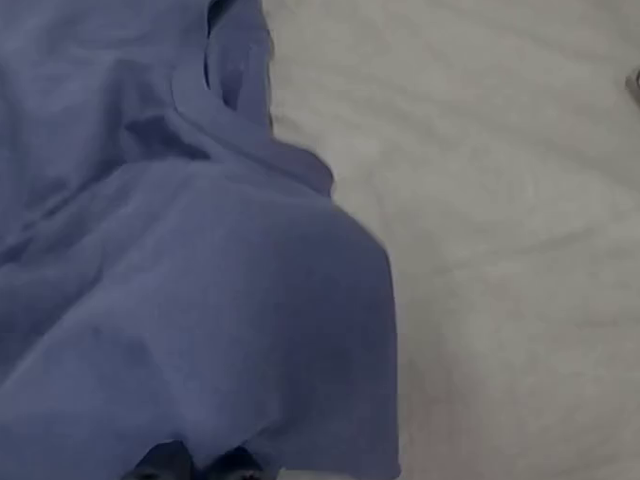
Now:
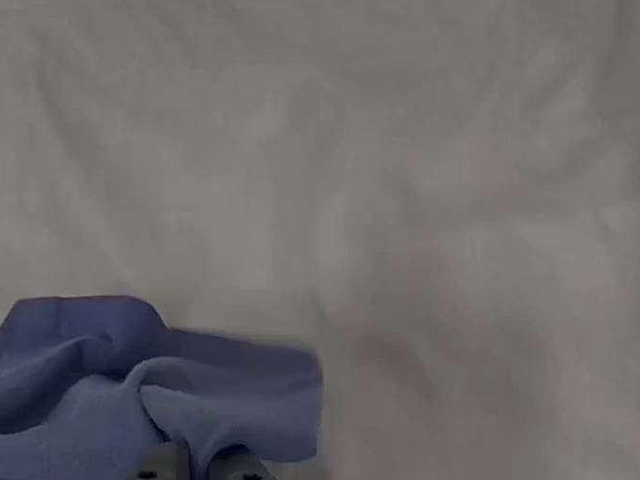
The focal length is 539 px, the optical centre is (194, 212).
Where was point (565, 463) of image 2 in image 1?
[536, 52]
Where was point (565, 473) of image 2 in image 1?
[540, 58]
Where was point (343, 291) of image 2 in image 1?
out of view
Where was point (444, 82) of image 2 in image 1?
out of view
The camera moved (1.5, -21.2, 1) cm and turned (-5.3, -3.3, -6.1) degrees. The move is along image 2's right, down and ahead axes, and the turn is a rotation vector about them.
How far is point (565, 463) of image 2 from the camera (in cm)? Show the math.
In image 1: (536, 52)
Lens distortion: too large to triangulate
Depth ≈ 21.1 cm
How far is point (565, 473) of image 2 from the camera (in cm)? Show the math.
In image 1: (540, 58)
Lens distortion: too large to triangulate
Depth ≈ 20.8 cm
